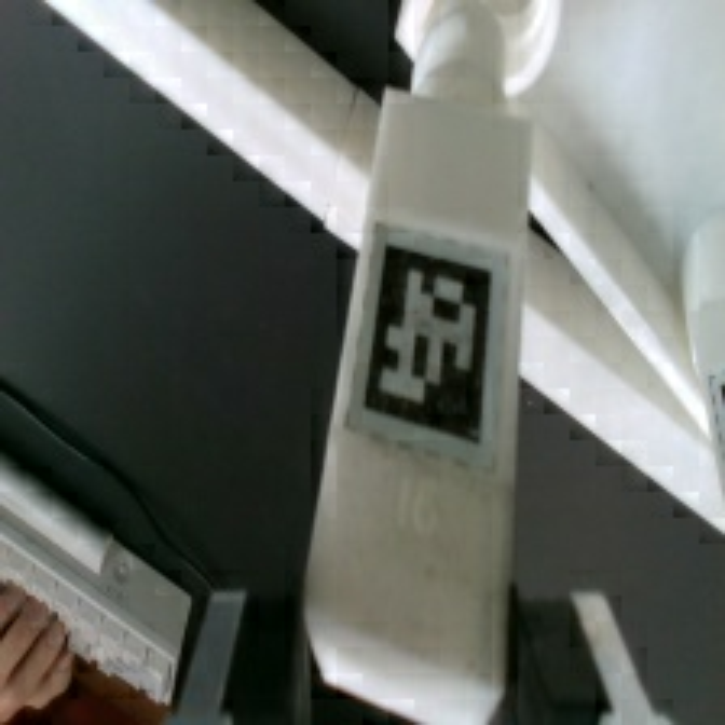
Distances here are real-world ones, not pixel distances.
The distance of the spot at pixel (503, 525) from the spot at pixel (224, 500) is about 31.0 centimeters.
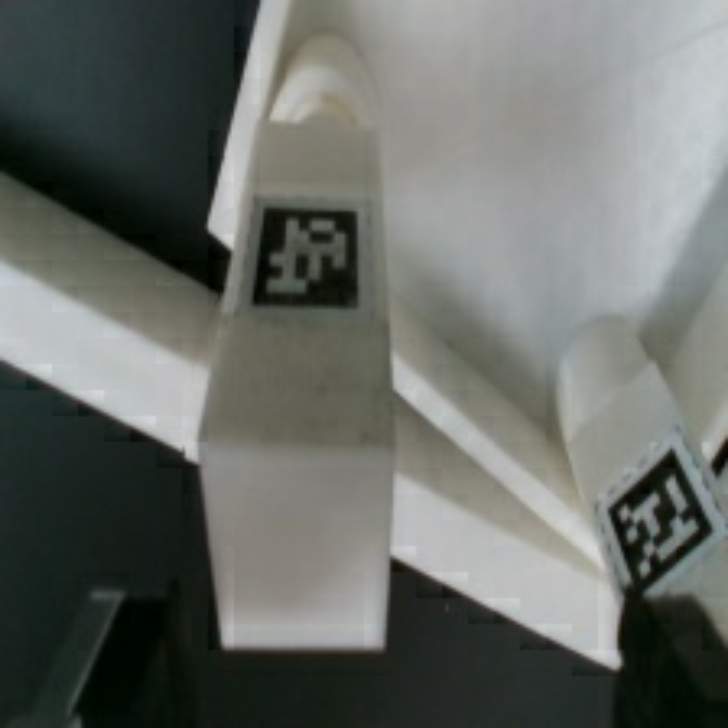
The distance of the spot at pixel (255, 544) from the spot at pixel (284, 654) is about 17.3 centimeters.
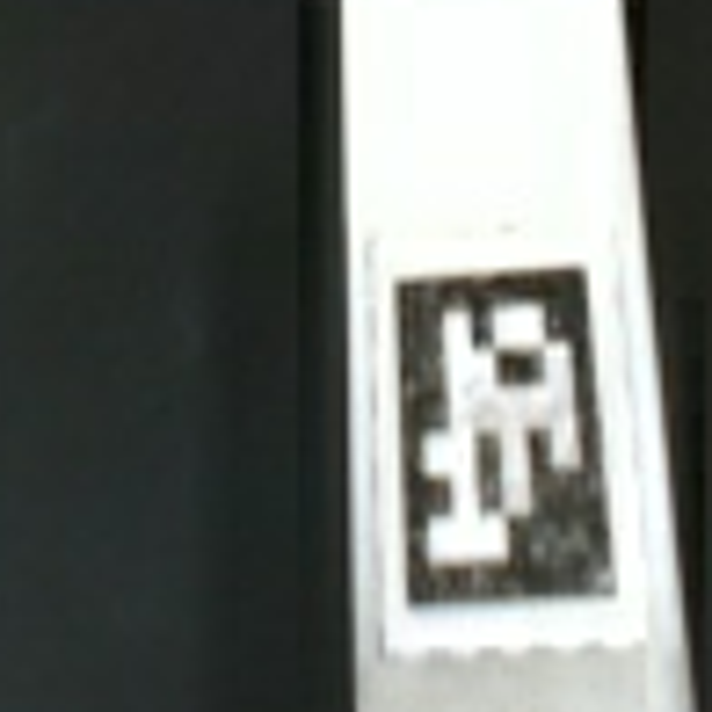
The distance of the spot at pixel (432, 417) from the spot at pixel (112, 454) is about 5.0 centimeters.
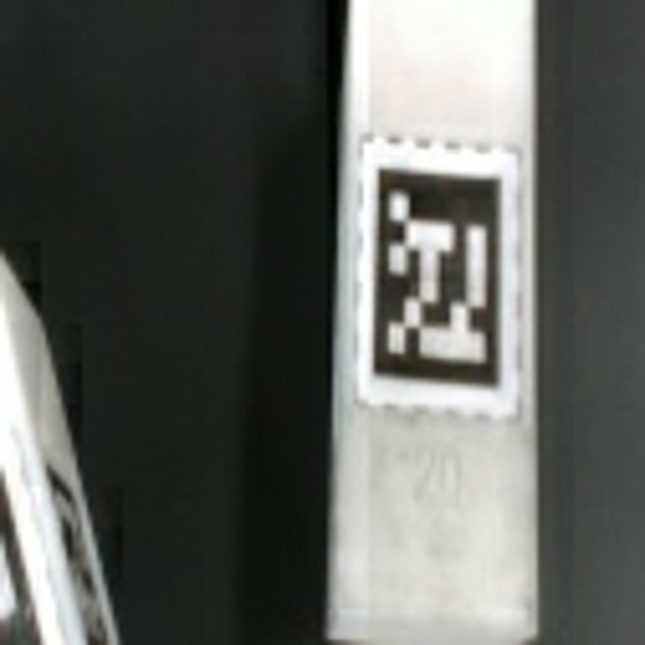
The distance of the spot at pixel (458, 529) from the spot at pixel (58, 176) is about 9.0 centimeters.
